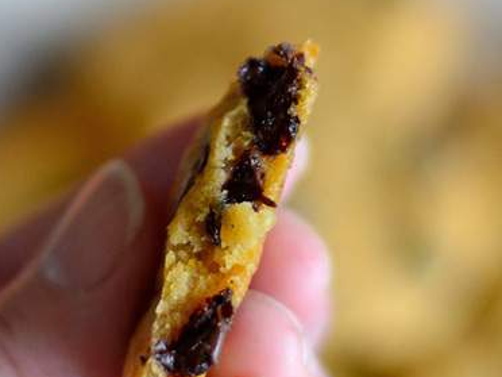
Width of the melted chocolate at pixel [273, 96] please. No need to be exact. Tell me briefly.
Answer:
roughly 6 mm
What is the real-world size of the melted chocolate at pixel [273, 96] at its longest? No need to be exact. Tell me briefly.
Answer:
I'd put the melted chocolate at pixel [273, 96] at 12 mm.
